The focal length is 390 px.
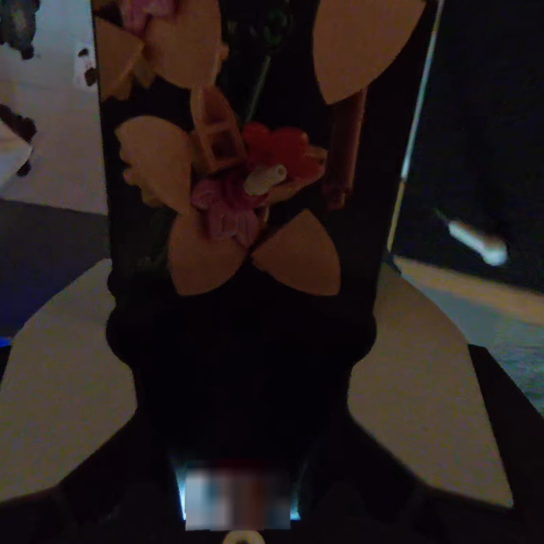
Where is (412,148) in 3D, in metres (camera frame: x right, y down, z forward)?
(0.081, -0.072, 0.235)

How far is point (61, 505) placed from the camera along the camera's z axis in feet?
0.186

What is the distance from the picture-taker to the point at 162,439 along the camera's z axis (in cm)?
10.2

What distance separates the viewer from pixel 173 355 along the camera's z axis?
0.095 meters

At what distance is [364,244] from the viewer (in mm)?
90

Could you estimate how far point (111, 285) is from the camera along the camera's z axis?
0.292 ft

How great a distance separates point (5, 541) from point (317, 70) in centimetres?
9.3

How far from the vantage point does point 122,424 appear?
66 millimetres

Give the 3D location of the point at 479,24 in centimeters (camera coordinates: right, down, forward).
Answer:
(10.1, -12.2, 20.3)

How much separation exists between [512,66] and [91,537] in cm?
23.2

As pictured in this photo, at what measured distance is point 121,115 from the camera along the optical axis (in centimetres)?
7.6

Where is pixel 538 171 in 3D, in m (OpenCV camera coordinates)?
(0.114, -0.043, 0.177)

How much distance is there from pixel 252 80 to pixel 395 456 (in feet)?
0.240

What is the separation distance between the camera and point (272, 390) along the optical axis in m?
0.100

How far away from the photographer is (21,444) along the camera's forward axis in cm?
6.2
